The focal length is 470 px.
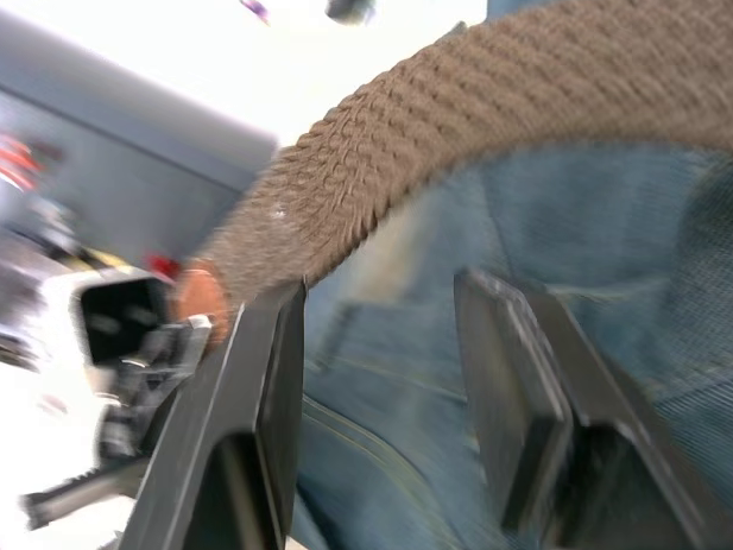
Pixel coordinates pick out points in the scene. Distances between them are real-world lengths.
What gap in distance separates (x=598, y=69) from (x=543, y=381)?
0.179 feet

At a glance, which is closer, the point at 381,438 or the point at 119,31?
the point at 381,438

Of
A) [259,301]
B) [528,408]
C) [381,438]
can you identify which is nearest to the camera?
[528,408]

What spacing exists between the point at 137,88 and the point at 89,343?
87.8 cm

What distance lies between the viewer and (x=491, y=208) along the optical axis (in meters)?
0.252

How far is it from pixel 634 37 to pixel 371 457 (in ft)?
0.736

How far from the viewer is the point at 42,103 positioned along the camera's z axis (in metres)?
0.840

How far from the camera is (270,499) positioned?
0.066m

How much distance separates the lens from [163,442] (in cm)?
6.2

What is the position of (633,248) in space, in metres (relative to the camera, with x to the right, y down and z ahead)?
(0.093, -0.009, 0.159)

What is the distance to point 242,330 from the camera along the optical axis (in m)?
0.075

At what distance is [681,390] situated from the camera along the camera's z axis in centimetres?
12.1

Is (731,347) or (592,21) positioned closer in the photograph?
(592,21)

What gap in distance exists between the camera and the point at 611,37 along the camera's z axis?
0.076m

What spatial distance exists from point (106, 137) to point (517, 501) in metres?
1.003

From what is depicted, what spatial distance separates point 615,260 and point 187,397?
0.507ft

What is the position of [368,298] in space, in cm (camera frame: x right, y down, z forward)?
(0.2, 1.7, 34.2)

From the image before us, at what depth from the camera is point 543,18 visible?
0.080m

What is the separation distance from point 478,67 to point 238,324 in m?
0.065

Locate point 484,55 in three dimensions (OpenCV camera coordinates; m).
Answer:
(0.022, -0.042, 0.086)

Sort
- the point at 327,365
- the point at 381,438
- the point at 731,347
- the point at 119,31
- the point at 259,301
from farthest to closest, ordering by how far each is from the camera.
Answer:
the point at 119,31
the point at 327,365
the point at 381,438
the point at 731,347
the point at 259,301

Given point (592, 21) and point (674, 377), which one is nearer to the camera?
point (592, 21)

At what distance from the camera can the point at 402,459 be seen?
0.224 meters
